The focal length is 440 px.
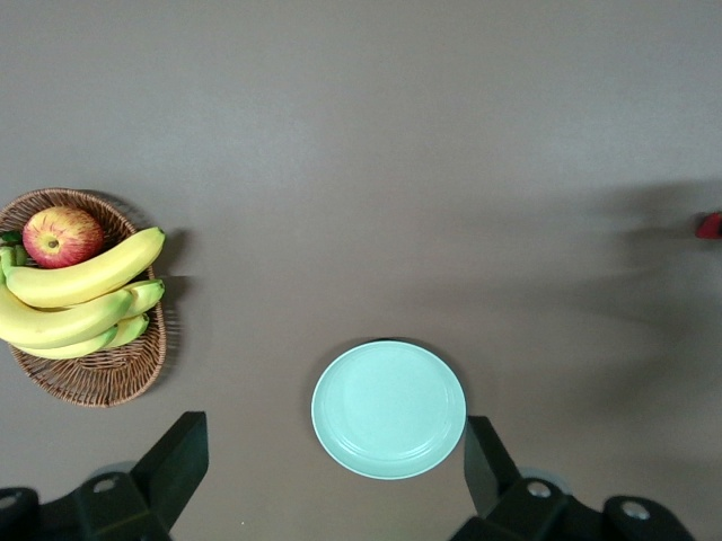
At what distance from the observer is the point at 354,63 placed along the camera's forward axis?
0.495 metres

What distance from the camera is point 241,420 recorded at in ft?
1.974

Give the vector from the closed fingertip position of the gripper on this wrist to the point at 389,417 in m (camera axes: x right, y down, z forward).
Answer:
(0.044, 0.129, 0.423)

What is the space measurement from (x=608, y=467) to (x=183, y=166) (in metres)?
0.689

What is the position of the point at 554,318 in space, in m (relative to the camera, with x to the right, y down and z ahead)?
(0.242, 0.055, 0.556)

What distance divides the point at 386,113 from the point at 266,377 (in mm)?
369

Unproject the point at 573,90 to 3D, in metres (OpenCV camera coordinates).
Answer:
(0.239, -0.211, 0.495)

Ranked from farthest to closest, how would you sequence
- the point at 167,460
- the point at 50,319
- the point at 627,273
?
1. the point at 627,273
2. the point at 50,319
3. the point at 167,460

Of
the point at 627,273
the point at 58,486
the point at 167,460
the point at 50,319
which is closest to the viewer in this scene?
the point at 167,460

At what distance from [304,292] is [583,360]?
374mm

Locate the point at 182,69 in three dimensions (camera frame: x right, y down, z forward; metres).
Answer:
(-0.210, -0.238, 0.500)

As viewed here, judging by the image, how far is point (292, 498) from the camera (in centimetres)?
62.8

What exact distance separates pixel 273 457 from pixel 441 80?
538mm

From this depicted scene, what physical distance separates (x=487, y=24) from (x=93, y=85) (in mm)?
458

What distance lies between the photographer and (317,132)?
0.513 m

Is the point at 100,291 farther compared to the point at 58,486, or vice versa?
the point at 58,486

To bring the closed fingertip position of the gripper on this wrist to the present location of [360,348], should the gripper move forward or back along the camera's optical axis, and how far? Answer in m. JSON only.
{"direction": "forward", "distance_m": 0.382}

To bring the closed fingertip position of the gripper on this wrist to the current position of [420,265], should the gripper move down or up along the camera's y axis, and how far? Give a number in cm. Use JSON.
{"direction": "up", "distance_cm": 7.5}

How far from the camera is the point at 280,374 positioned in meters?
0.584

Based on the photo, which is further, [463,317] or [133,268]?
[463,317]

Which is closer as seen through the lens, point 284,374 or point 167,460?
point 167,460

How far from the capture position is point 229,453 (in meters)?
0.614

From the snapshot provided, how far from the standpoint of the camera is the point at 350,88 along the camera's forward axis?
0.501 meters

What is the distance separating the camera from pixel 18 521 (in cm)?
9.2

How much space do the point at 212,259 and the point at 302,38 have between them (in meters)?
0.283

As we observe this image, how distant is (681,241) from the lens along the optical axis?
0.530m

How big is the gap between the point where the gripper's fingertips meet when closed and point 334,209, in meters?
0.396
